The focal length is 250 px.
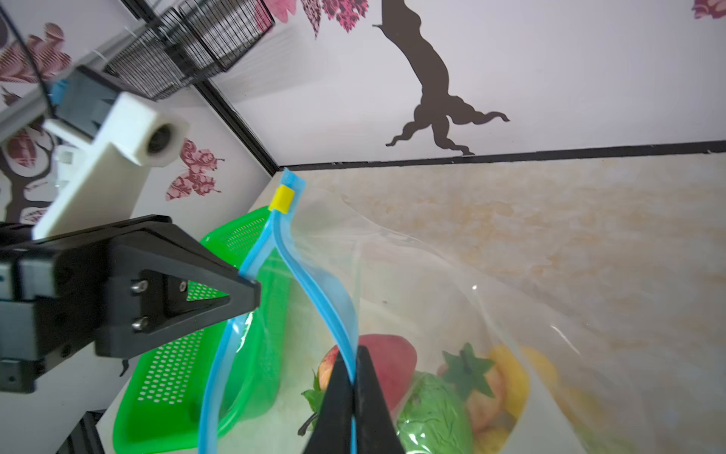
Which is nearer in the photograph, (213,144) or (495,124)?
(495,124)

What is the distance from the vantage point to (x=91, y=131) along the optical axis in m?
0.131

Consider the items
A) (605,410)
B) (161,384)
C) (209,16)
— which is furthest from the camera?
(209,16)

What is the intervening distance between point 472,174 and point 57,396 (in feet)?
3.142

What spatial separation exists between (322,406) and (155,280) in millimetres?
138

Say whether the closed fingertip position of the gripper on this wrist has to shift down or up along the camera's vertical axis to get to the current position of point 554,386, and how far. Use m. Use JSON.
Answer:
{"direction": "down", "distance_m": 0.116}

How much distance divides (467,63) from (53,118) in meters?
0.492

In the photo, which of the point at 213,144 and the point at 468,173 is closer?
the point at 468,173

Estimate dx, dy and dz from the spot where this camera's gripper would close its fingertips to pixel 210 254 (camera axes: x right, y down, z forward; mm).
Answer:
(-91, -26, 71)

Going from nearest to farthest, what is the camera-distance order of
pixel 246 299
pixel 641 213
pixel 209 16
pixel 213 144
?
pixel 246 299 < pixel 641 213 < pixel 209 16 < pixel 213 144

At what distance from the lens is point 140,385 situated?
0.415 metres

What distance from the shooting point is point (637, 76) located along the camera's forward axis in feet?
1.132

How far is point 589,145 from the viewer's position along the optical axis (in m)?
0.423

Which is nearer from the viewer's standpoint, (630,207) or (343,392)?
(343,392)

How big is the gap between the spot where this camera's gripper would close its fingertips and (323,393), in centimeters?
30.4

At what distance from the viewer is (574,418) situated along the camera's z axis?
0.805 feet

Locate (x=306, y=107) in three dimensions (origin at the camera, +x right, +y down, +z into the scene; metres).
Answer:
(-0.116, -0.254, 0.640)

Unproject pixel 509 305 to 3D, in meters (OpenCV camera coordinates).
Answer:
(0.200, 0.108, 0.325)

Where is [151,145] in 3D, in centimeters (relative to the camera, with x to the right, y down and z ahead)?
(-11.6, -3.8, 14.8)

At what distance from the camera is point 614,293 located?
286 mm

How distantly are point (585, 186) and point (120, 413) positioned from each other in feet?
2.491

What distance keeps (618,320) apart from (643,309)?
0.026 metres

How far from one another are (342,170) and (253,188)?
358 mm

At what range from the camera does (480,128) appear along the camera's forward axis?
48.7 centimetres

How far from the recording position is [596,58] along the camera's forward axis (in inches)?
13.81

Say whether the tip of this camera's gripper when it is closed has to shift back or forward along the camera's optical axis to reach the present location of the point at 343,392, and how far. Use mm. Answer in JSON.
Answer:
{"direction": "back", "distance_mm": 24}

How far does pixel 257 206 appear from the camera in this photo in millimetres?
775
